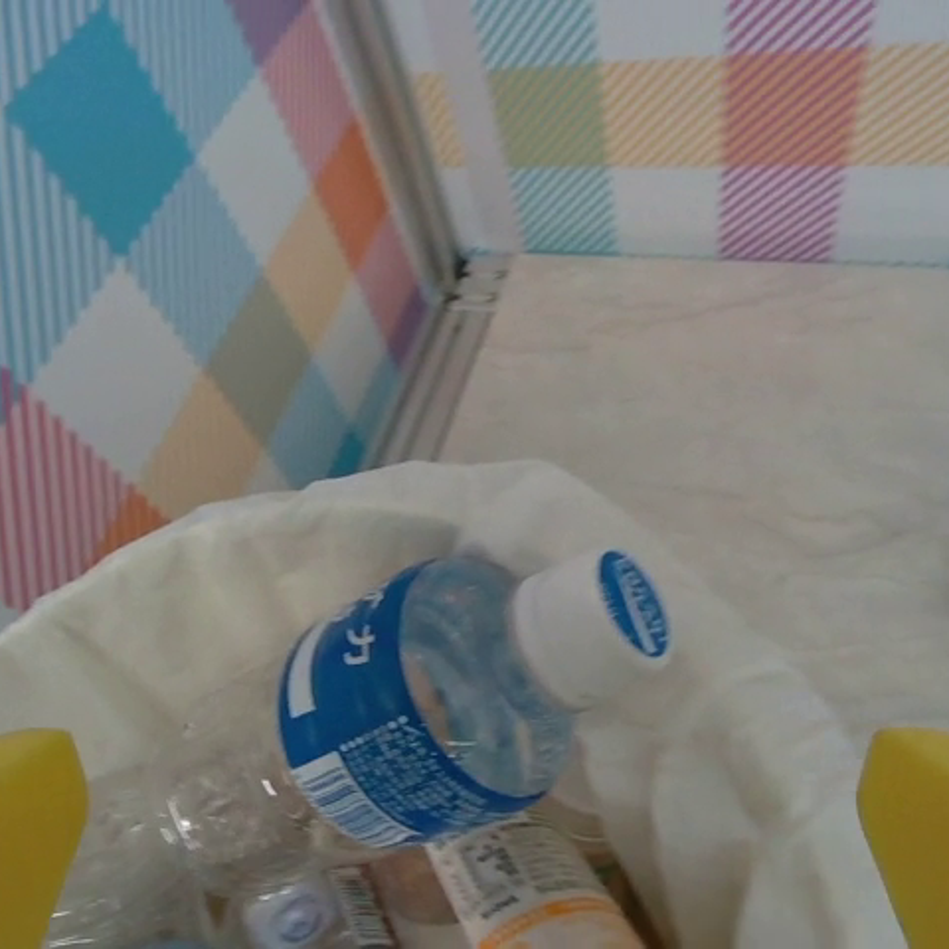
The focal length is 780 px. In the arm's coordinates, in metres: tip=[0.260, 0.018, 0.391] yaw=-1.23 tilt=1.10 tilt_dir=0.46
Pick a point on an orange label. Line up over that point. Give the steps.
Orange label: pixel (526, 890)
Spot straight below the gripper: (581, 912)
Gap right in the picture ≈ -0.013 m
Gap up in the picture ≈ 0.006 m
Picture right, in the arm's axes = (cos(yaw), sin(yaw)) = (cos(-1.23), sin(-1.23)) = (0.334, -0.942)
Picture up, in the arm's axes = (-sin(yaw), cos(yaw)) = (0.942, 0.334)
Move = gap right * picture right + gap up * picture up = -0.013 * (0.334, -0.942) + 0.006 * (0.942, 0.334) = (0.001, 0.014) m
New position = tip + move = (0.260, 0.018) + (0.001, 0.014) = (0.261, 0.032) m
Length of the move = sqrt(0.001^2 + 0.014^2) = 0.014 m
Lined up to begin with (within 0.02 m)? 0.014 < 0.02, so yes
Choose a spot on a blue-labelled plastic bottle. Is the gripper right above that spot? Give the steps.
Blue-labelled plastic bottle: pixel (428, 714)
Spot straight below the gripper: (581, 912)
Gap right in the picture ≈ -0.025 m
Gap up in the picture ≈ 0.032 m
Picture right, in the arm's axes = (cos(yaw), sin(yaw)) = (cos(-1.23), sin(-1.23)) = (0.334, -0.942)
Picture up, in the arm's axes = (-sin(yaw), cos(yaw)) = (0.942, 0.334)
Move = gap right * picture right + gap up * picture up = -0.025 * (0.334, -0.942) + 0.032 * (0.942, 0.334) = (0.022, 0.034) m
New position = tip + move = (0.260, 0.018) + (0.022, 0.034) = (0.282, 0.052) m
Length of the move = sqrt(0.022^2 + 0.034^2) = 0.040 m
Lined up (within 0.02 m)? 0.040 >= 0.02, so no
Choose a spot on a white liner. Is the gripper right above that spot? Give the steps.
White liner: pixel (341, 518)
Spot straight below the gripper: (581, 912)
Gap right in the picture ≈ -0.056 m
Gap up in the picture ≈ 0.096 m
Picture right, in the arm's axes = (cos(yaw), sin(yaw)) = (cos(-1.23), sin(-1.23)) = (0.334, -0.942)
Picture up, in the arm's axes = (-sin(yaw), cos(yaw)) = (0.942, 0.334)
Move = gap right * picture right + gap up * picture up = -0.056 * (0.334, -0.942) + 0.096 * (0.942, 0.334) = (0.072, 0.085) m
New position = tip + move = (0.260, 0.018) + (0.072, 0.085) = (0.332, 0.103) m
Length of the move = sqrt(0.072^2 + 0.085^2) = 0.111 m
Lined up (within 0.02 m)? 0.111 >= 0.02, so no
